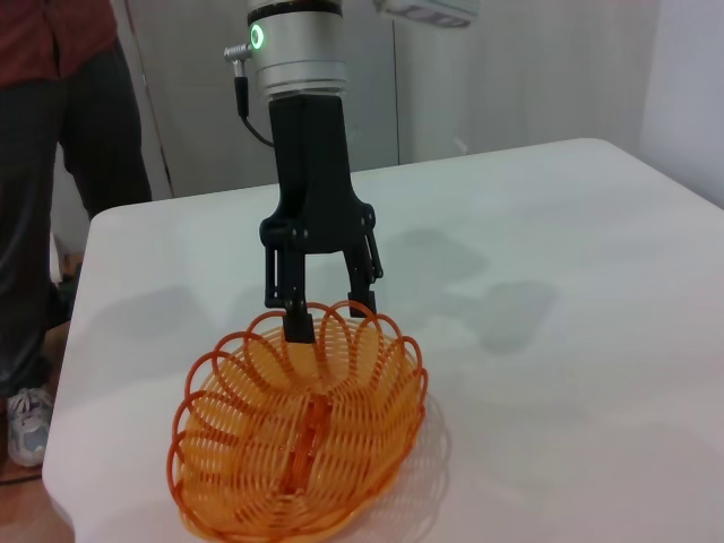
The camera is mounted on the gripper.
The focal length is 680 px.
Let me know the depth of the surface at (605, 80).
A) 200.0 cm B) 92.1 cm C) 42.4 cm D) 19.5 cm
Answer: B) 92.1 cm
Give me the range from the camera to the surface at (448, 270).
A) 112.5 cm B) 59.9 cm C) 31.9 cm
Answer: B) 59.9 cm
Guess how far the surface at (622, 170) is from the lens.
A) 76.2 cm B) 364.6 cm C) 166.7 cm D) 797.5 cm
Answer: A) 76.2 cm
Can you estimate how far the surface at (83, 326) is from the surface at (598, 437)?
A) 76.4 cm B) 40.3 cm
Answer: B) 40.3 cm
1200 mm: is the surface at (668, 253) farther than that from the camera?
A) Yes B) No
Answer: B) No
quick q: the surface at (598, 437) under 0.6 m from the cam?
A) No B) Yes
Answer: B) Yes
